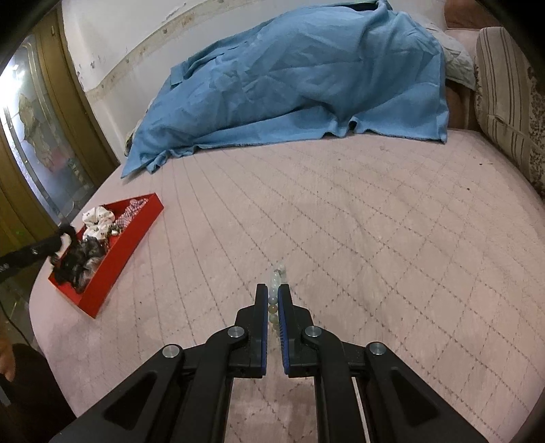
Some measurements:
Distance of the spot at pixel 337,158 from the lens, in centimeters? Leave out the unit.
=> 31.6
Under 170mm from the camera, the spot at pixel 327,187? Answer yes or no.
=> no
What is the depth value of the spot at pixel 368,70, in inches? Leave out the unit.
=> 12.2
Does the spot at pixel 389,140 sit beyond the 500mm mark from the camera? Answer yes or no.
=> no
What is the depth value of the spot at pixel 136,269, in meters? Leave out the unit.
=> 0.253
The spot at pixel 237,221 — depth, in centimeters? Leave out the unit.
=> 26.9
